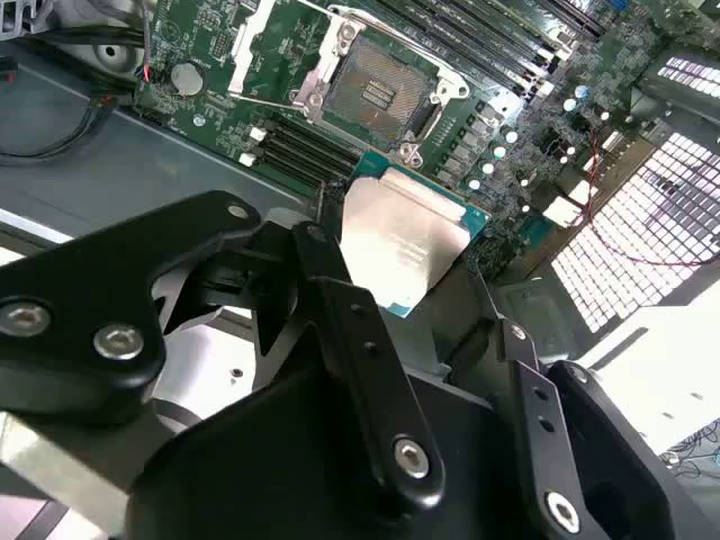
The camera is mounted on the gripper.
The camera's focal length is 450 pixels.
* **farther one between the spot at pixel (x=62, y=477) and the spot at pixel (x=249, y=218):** the spot at pixel (x=249, y=218)
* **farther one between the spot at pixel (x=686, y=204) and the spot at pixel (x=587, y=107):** the spot at pixel (x=587, y=107)
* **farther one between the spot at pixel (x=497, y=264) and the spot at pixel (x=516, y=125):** the spot at pixel (x=497, y=264)
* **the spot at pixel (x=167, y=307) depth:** 8.8 cm
